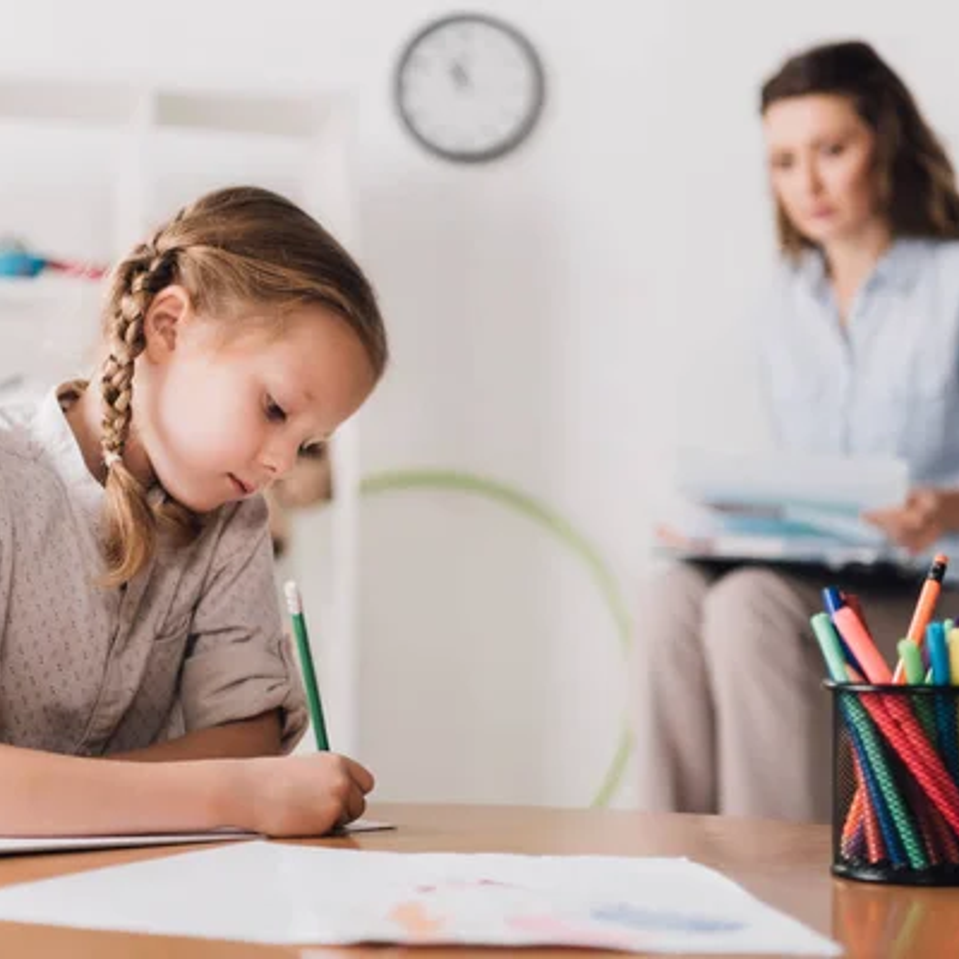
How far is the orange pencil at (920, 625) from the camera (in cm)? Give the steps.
Edges: (944, 555), (899, 682)
Actual size across the view ~ 7.7 cm
Size in the image = sqrt((944 - 899)**2 + (682 - 555)**2) = 135 px
Focal length ~ 1840 px
Distance from the camera = focal length * actual size / size in the image = 1840 * 7.7 / 135 = 104.9 cm
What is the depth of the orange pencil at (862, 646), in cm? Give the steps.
Edges: (840, 608), (887, 685)
Actual size across the view ~ 5.0 cm
Size in the image = sqrt((887 - 840)**2 + (685 - 608)**2) = 90 px
Distance from the camera = focal length * actual size / size in the image = 1840 * 5.0 / 90 = 102.2 cm
